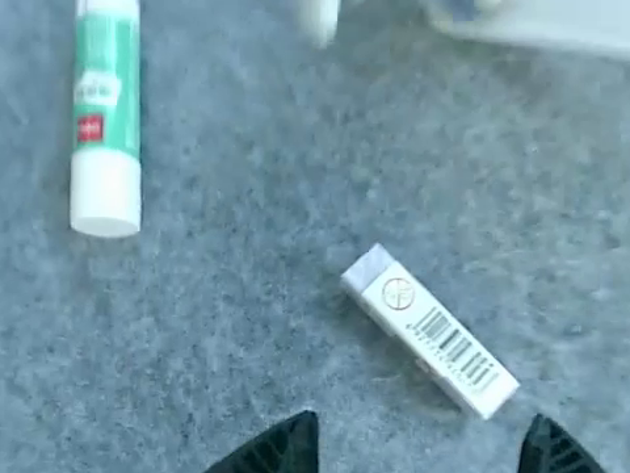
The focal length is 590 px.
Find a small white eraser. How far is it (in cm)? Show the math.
Pixel: (429, 333)
Edges: (356, 260), (501, 405)
Apparent size = sqrt((501 - 356)**2 + (405 - 260)**2) = 205 px
Real size ~ 6.0 cm
Depth = focal length * real size / apparent size = 590 * 6.0 / 205 = 17.3 cm
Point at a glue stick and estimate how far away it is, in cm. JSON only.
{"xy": [105, 118], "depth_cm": 17.7}
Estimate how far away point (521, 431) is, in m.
0.18
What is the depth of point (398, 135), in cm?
20.3
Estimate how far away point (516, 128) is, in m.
0.21
